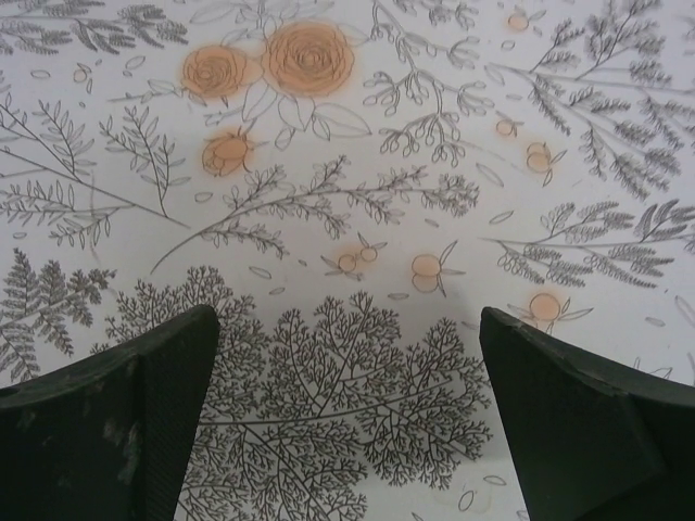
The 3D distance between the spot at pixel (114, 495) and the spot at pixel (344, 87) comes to 16.3 cm.
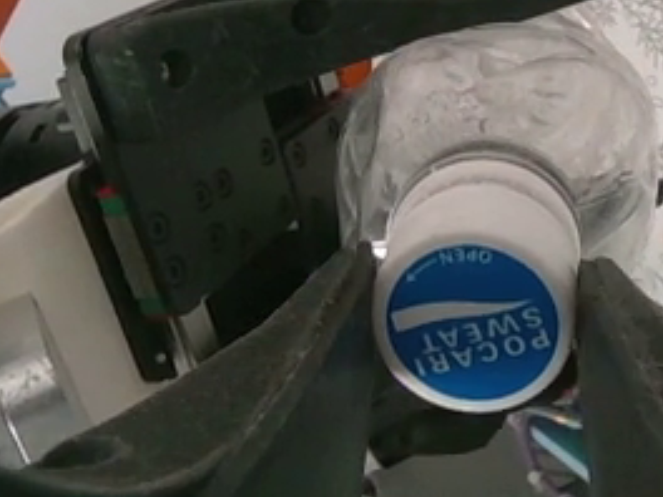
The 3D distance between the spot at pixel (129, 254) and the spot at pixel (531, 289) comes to 10.0 cm.
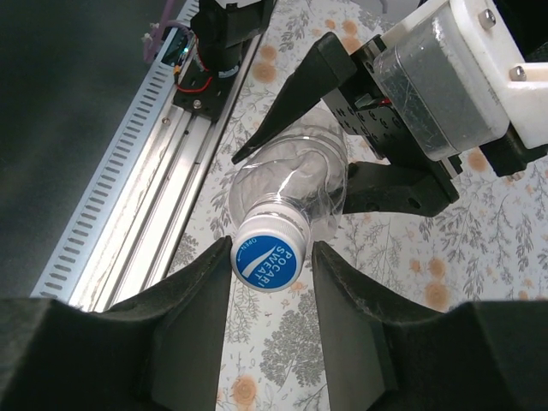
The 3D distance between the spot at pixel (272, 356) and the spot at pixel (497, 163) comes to 38.0 cm.
